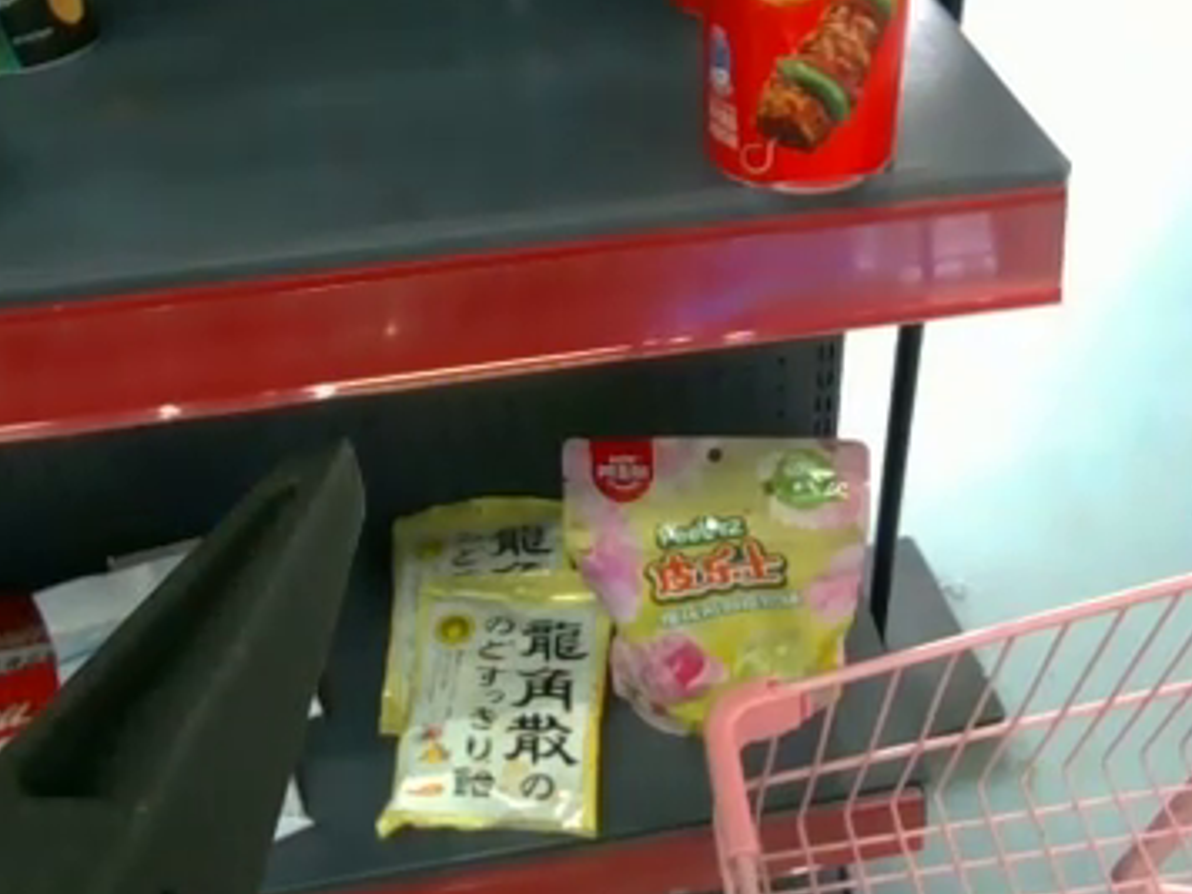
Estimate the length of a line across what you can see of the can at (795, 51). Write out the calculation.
True size ≈ 6.0 cm
Opposite edges: (708, 51), (902, 51)
Apparent size = 902 - 708 = 194 px
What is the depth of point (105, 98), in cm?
44.0
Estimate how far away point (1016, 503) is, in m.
1.619
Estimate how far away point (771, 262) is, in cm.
36.4
